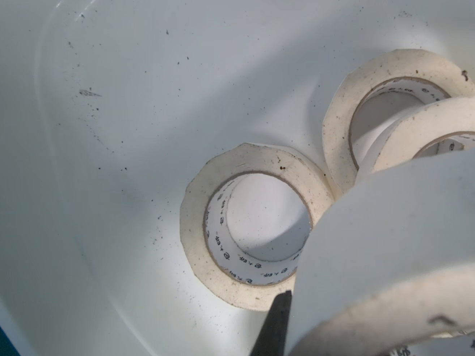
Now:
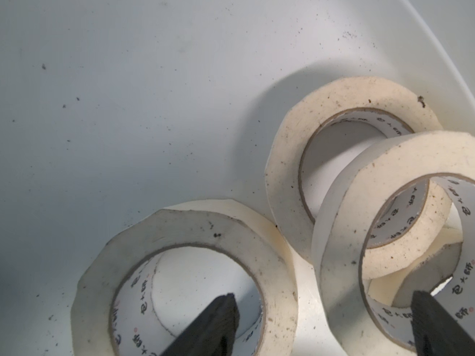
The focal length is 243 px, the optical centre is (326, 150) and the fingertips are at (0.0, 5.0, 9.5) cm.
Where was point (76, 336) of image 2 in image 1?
[182, 225]
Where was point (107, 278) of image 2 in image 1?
[205, 188]
